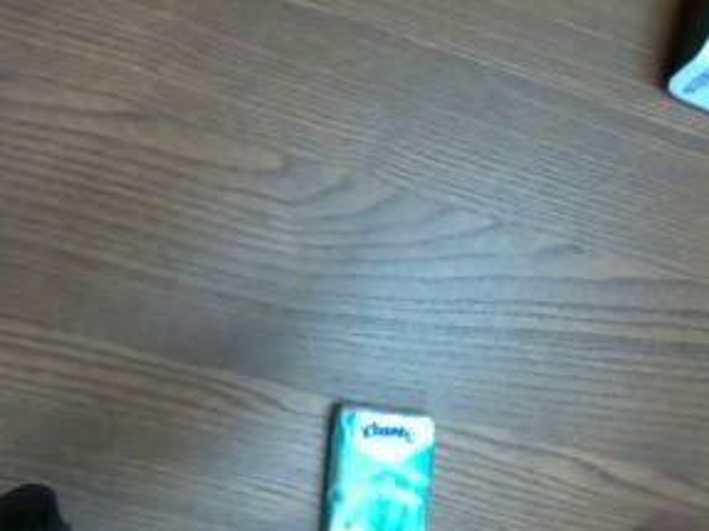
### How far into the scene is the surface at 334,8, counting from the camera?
The depth is 468 millimeters.

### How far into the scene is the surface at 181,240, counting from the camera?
The depth is 447 millimeters.

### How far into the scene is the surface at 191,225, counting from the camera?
The depth is 448 millimeters.

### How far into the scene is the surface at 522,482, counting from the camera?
The depth is 460 millimeters.

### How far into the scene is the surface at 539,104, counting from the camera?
The depth is 480 millimeters.

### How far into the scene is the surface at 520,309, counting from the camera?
The depth is 468 millimeters.

